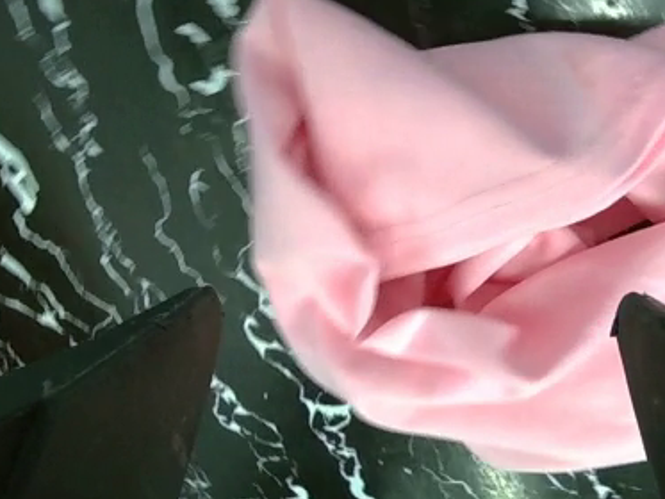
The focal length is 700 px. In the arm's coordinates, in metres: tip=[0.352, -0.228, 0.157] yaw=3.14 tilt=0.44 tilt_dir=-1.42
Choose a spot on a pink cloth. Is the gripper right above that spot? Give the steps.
Pink cloth: pixel (451, 196)
Going straight down, the gripper lands at: (443, 153)
Offset right in the image ≈ 0.003 m
Offset up in the image ≈ -0.015 m
Image right, in the arm's axes = (cos(yaw), sin(yaw)) = (cos(3.14), sin(3.14)) = (-1.000, 0.002)
Image up, in the arm's axes = (-sin(yaw), cos(yaw)) = (-0.002, -1.000)
Move = offset right · image right + offset up · image up = 0.003 · (-1.000, 0.002) + (-0.015) · (-0.002, -1.000) = (-0.003, 0.015) m
Goal = tip + move = (0.352, -0.228) + (-0.003, 0.015) = (0.349, -0.213) m
Length of the move = √((-0.003)² + 0.015²) = 0.015 m
Lined up (within 0.02 m)? 0.015 < 0.02, so yes
